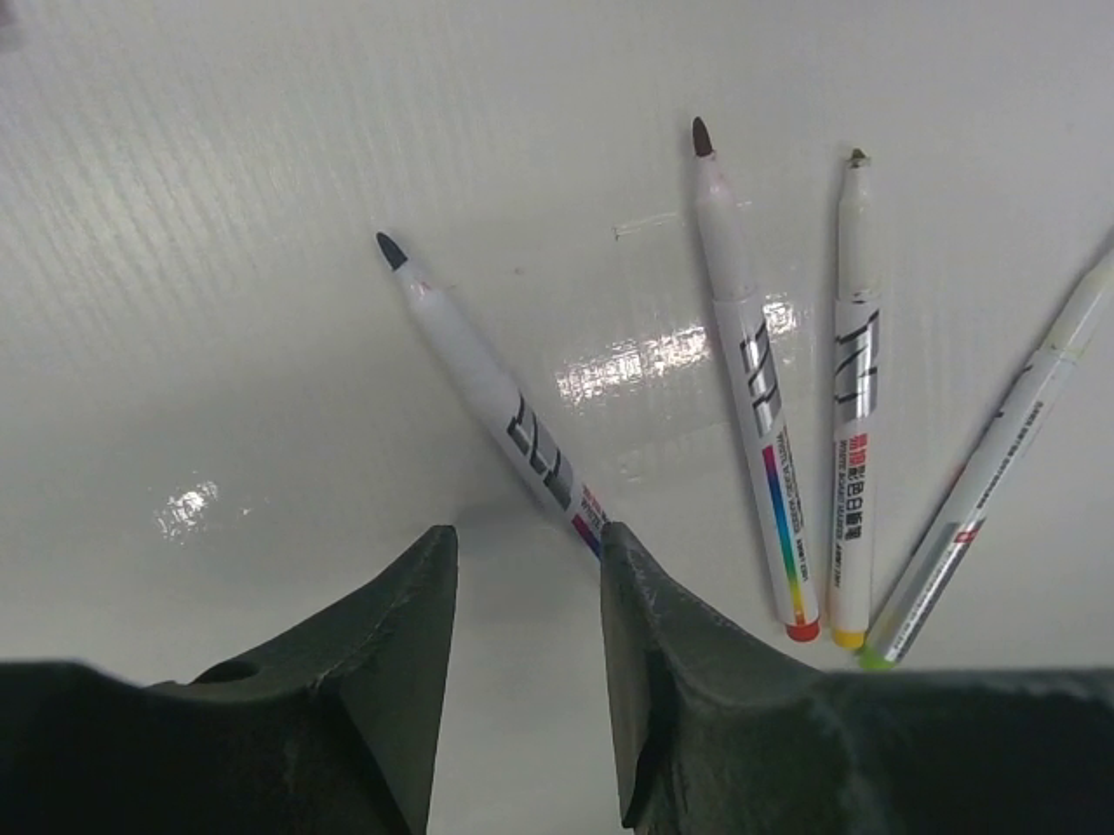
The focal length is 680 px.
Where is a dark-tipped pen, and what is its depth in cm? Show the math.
Position in the image: (496, 409)
Endpoints: (469, 410), (513, 377)
Size in pixels = sqrt((513 - 469)**2 + (410 - 377)**2) = 55 px
True size ~ 1.2 cm
Depth = focal length * true size / size in pixels = 680 * 1.2 / 55 = 14.8 cm
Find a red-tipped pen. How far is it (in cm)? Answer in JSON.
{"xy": [749, 348], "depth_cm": 14.9}
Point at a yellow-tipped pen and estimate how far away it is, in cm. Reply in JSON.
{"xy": [852, 400], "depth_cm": 15.7}
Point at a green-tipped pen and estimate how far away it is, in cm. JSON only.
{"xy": [993, 489], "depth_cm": 17.5}
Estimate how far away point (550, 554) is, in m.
0.164
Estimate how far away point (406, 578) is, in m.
0.108
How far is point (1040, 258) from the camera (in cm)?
15.9
